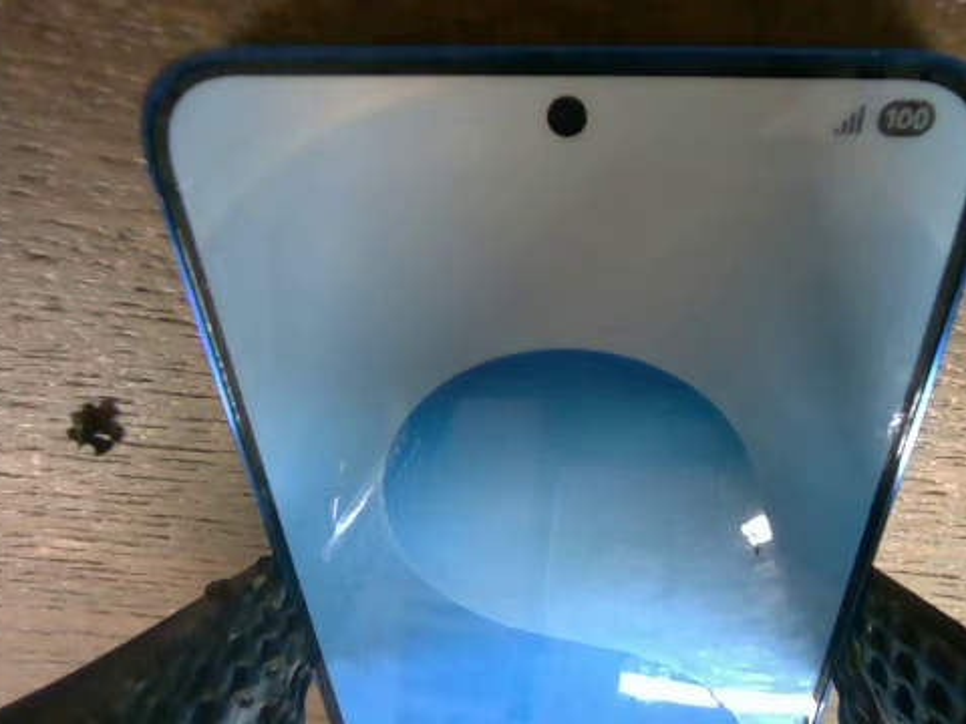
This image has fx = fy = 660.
To line the gripper up with the phone near [574, 270] in its own frame, it must move 52 mm up.
